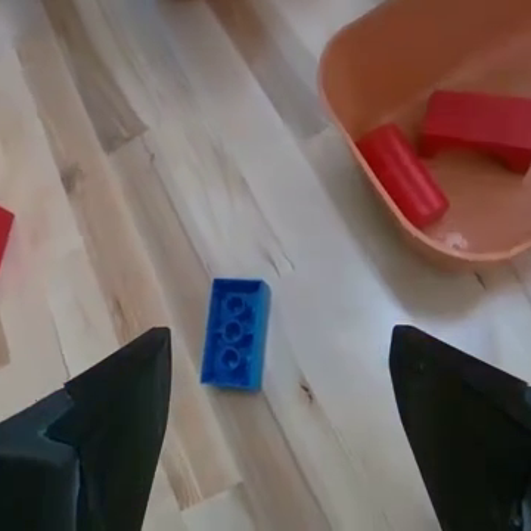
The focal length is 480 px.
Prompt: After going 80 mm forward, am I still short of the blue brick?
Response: yes

